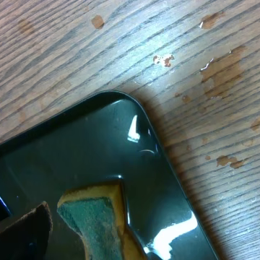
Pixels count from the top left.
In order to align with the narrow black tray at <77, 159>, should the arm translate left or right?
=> Left
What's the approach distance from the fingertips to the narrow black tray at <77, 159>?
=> 11.2 cm
